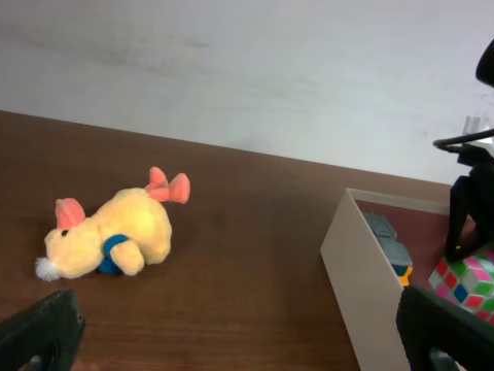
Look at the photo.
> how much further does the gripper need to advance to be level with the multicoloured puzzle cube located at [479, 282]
177 mm
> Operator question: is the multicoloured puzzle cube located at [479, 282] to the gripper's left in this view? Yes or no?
no
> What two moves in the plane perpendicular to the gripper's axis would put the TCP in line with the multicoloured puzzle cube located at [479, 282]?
right by 229 mm, down by 153 mm
